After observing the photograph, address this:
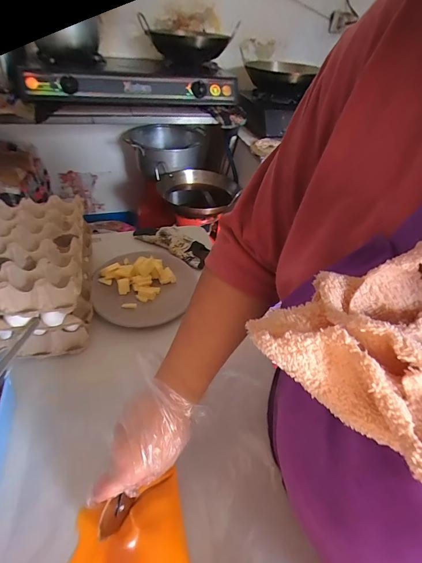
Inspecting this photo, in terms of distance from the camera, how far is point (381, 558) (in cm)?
12.4

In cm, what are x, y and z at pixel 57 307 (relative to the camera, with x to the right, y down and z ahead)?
(-22.3, 3.7, 46.5)

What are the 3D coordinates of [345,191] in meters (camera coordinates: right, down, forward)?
(0.085, -0.057, 0.203)

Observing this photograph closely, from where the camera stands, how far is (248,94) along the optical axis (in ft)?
4.602

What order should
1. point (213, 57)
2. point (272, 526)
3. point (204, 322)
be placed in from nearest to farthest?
point (204, 322)
point (272, 526)
point (213, 57)

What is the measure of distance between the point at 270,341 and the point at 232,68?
158.0 cm

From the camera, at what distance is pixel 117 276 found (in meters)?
0.633

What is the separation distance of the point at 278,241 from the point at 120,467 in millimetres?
269

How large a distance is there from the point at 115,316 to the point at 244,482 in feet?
1.093

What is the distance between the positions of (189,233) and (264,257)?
1069 mm

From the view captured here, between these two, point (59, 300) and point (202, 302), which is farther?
point (59, 300)

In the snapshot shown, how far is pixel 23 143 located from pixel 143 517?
138.3 centimetres

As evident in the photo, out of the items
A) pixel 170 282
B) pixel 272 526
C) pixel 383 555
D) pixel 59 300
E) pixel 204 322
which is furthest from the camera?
pixel 170 282

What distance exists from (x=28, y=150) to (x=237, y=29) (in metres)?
0.951

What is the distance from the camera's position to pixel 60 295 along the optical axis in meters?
0.463

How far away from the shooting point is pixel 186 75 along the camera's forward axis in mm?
1141

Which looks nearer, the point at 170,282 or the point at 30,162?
the point at 170,282

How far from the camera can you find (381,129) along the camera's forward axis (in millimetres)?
180

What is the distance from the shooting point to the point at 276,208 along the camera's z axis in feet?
0.981

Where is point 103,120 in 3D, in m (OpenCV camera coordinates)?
(-0.362, -0.541, 1.077)

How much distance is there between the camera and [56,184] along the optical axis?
1.497 meters

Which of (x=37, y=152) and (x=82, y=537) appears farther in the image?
(x=37, y=152)

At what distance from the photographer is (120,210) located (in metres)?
1.768
